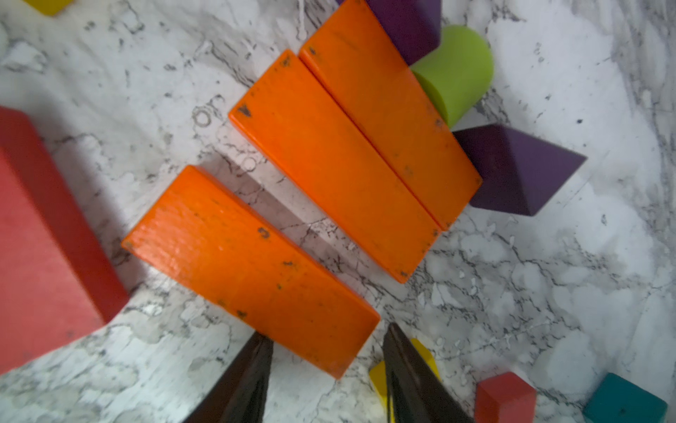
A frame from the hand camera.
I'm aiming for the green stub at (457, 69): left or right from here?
right
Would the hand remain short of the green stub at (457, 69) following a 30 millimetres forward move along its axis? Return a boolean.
true
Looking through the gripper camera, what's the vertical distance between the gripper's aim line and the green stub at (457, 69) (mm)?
up 91 millimetres
